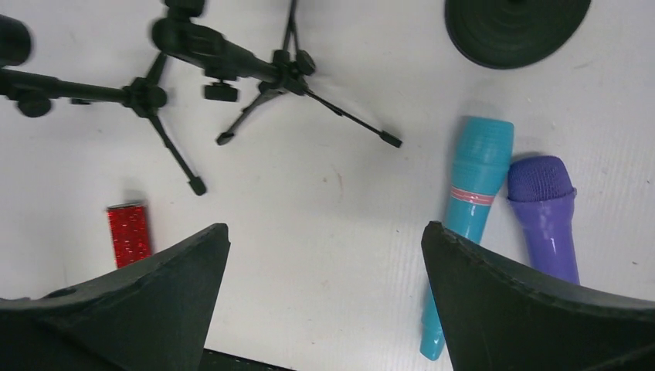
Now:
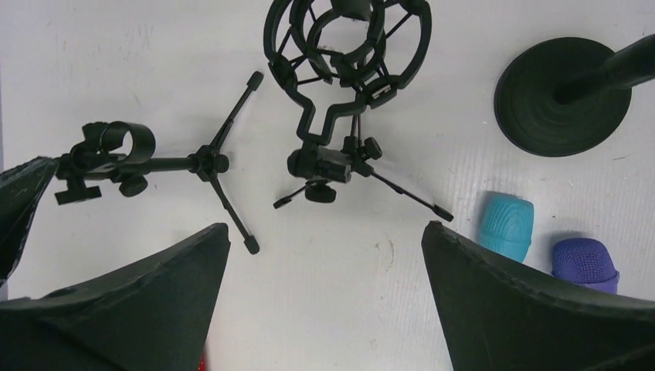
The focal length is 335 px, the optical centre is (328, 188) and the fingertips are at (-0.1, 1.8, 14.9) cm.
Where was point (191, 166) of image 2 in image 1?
[123, 99]
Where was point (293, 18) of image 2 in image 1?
out of view
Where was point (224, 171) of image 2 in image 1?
[161, 105]
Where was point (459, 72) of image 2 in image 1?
out of view
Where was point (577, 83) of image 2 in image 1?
out of view
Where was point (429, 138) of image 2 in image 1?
[376, 57]
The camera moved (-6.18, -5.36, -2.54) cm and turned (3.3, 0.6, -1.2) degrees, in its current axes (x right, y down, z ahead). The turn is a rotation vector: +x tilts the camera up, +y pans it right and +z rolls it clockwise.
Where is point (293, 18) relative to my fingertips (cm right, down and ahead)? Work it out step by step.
In image 1: out of view, so can't triangulate
Depth ≈ 19.2 cm
Right of the camera = (x - centre x) * depth / focal length = (293 - 328) * 19.2 / 335 = -2.0 cm
Down from the camera = (y - centre y) * depth / focal length = (18 - 188) * 19.2 / 335 = -9.7 cm
From the fingertips = (right, down, depth) - fingertips = (-2.0, -9.7, 19.2) - (-0.1, 1.8, 14.9) = (-1.9, -11.5, 4.3) cm
Between the fingers? no
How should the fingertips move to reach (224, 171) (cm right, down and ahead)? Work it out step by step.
In image 1: (161, 105)
Lens distortion: small
Corrected for the turn = (161, 105) rotated by (-3.3, -0.6, 1.2) degrees = (160, 121)
Parallax in x = 160 - 224 = -64 px
Pixels from centre = 160 - 328 = -168 px
Depth = (focal length * move right - pixels from centre * move ahead) / parallax = (335 * (-6.18) - (-168) * (-2.54)) / (-64) = (-2070.3 - 426.72) / (-64) = -2497.02 / (-64) = 39.0 cm
Right of the camera = (x - centre x) * depth / focal length = (224 - 328) * 39.0 / 335 = -12.1 cm
Down from the camera = (y - centre y) * depth / focal length = (171 - 188) * 39.0 / 335 = -2.0 cm
From the fingertips = (right, down, depth) - fingertips = (-12.1, -2.0, 39.0) - (-0.1, 1.8, 14.9) = (-12.0, -3.8, 24.1) cm
Between the fingers? no
